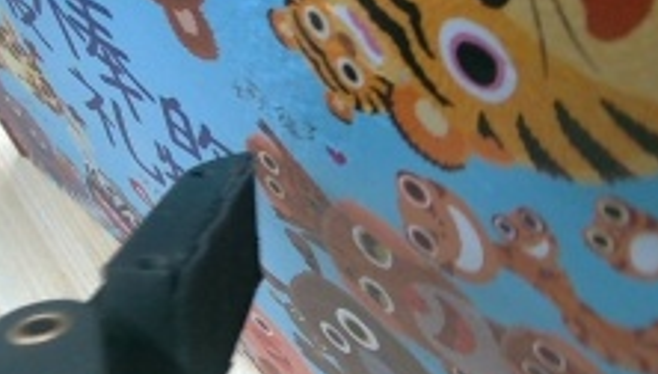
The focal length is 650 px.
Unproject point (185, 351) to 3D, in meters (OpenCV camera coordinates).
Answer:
(-0.015, 0.018, 0.072)

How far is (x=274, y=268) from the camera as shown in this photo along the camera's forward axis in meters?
0.160

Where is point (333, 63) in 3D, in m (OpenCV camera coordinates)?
(0.001, -0.017, 0.088)

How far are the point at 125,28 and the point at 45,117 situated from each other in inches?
4.53

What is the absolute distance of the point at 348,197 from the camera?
0.110 metres

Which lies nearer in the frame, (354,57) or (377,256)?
(354,57)

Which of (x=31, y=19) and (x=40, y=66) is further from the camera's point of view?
(x=40, y=66)

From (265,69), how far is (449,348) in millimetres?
59

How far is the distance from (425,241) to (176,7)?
59 millimetres

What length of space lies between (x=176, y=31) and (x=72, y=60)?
6.8 centimetres

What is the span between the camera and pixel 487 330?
10.2 centimetres

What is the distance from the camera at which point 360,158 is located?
99mm

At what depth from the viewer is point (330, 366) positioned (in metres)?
0.179

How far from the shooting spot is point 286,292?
6.54 inches

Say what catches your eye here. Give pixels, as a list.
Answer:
- cover [585, 99]

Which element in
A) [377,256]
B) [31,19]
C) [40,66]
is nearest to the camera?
[377,256]

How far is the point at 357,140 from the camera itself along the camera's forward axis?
0.315ft

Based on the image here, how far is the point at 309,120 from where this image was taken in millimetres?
103
